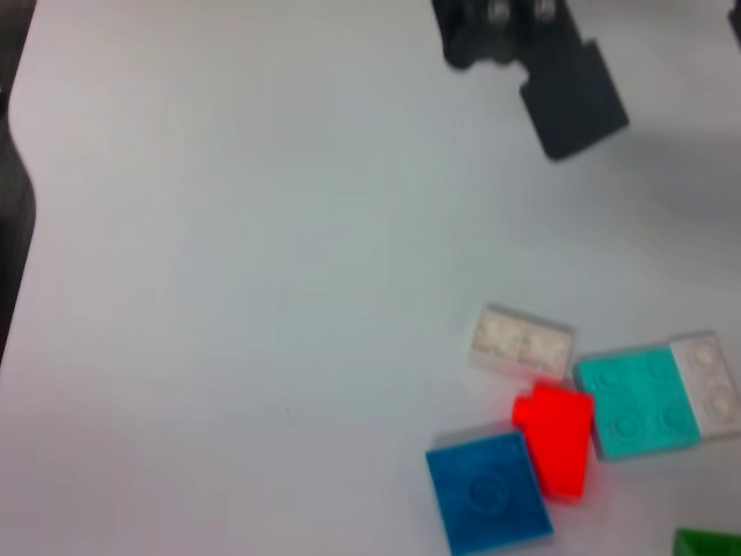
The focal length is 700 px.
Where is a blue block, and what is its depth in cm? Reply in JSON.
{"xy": [490, 500], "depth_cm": 21.5}
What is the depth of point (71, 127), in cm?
28.3
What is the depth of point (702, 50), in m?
0.283
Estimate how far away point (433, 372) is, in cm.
23.9
